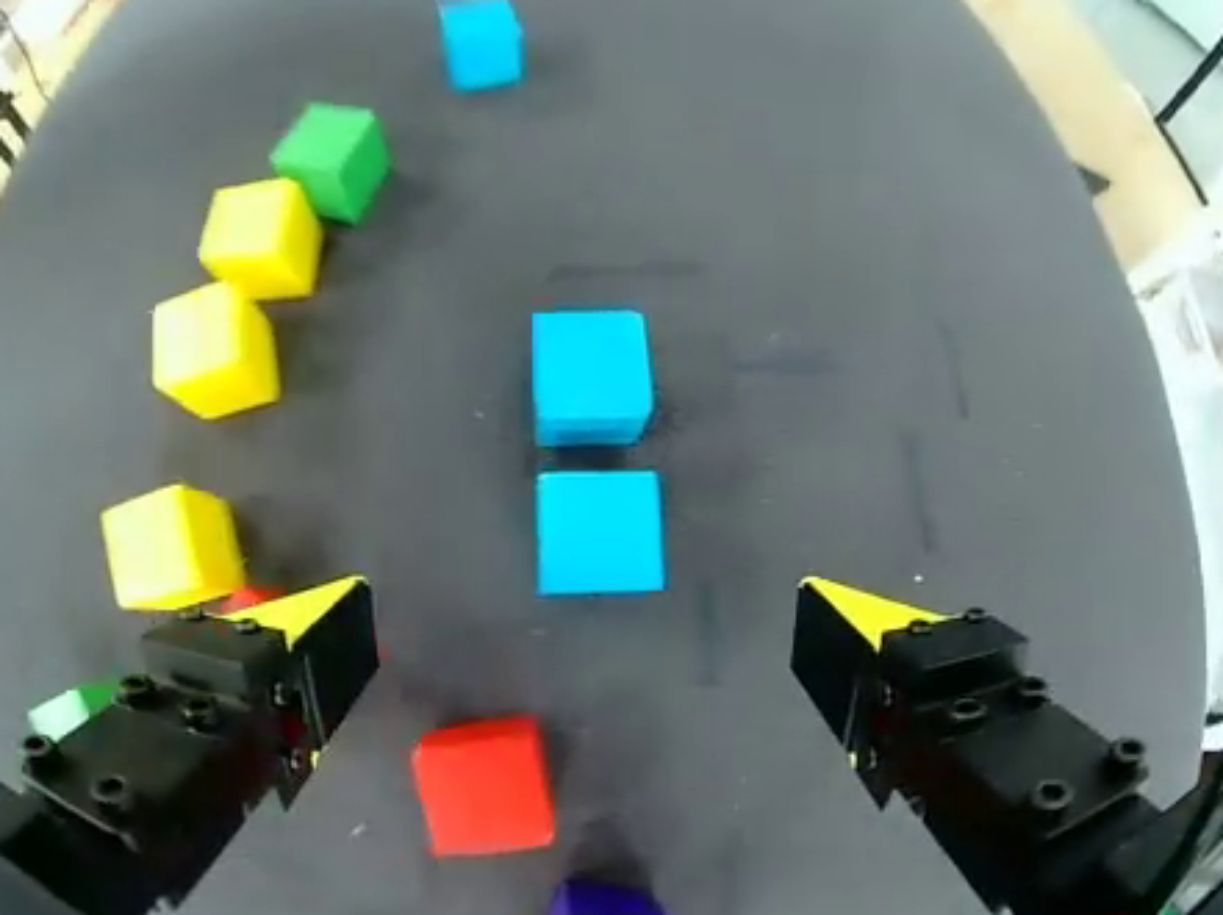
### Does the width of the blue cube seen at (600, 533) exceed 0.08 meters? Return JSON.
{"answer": false}

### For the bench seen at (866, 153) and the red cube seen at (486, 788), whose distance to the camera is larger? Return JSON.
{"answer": "bench"}

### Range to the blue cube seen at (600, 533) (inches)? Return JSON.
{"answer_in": 5.5}

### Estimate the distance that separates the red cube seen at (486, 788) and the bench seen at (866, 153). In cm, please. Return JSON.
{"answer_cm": 28.1}

